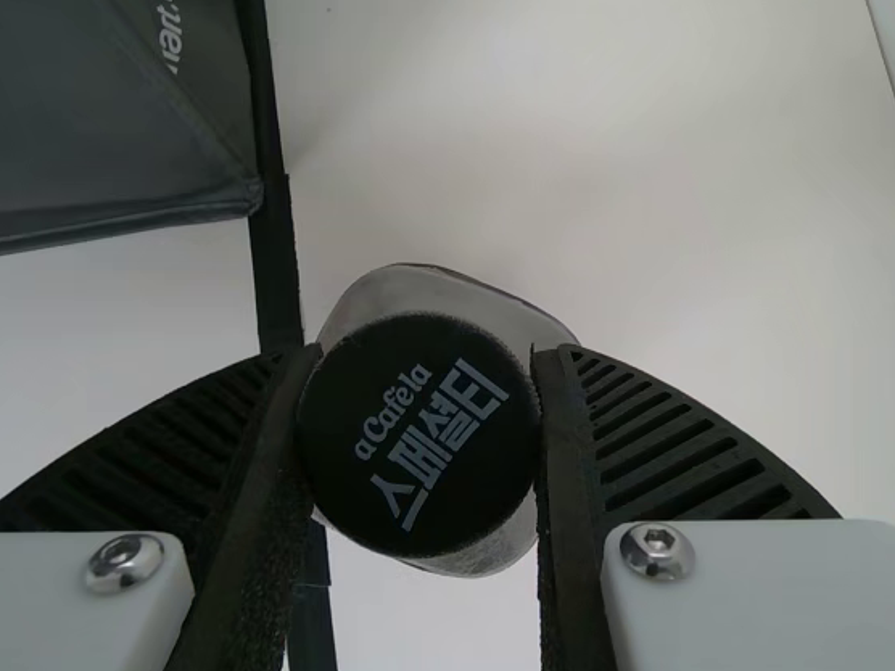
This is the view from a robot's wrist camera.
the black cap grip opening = 3.6 cm
